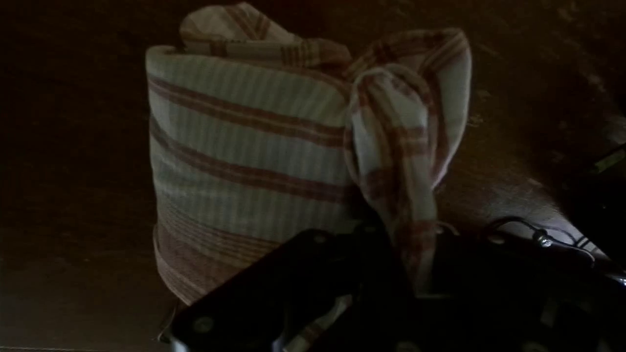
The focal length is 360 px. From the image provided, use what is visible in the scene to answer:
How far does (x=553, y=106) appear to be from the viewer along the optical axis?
1.089 feet

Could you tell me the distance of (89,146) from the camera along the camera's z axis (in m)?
0.27

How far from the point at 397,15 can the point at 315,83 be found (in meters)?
0.16

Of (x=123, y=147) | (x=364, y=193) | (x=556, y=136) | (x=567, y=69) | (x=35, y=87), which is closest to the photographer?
(x=364, y=193)

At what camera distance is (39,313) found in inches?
14.15

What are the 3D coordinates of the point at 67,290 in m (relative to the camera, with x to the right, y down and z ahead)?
(-0.240, 0.110, 0.349)

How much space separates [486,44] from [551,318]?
244 mm

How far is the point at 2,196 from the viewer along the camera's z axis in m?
0.28

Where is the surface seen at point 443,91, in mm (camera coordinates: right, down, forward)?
(47, -32, 131)

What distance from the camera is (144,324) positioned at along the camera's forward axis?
401 mm

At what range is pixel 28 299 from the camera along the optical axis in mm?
346

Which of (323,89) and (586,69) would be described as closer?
(323,89)

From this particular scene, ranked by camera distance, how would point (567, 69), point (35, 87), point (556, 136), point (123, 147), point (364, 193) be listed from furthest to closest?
point (556, 136) → point (567, 69) → point (123, 147) → point (35, 87) → point (364, 193)

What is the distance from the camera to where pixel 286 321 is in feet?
0.34

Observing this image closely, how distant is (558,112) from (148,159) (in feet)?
1.20

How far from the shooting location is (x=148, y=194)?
11.93 inches

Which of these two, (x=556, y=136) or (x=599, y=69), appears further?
(x=556, y=136)

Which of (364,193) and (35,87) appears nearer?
(364,193)

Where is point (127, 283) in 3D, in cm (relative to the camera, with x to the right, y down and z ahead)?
(-18.7, 10.6, 35.9)

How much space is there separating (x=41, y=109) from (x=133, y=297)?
21.2cm

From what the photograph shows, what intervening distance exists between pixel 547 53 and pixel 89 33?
0.34m

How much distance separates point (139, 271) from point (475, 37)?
1.199ft

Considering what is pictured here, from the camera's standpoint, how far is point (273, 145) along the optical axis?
0.14 metres
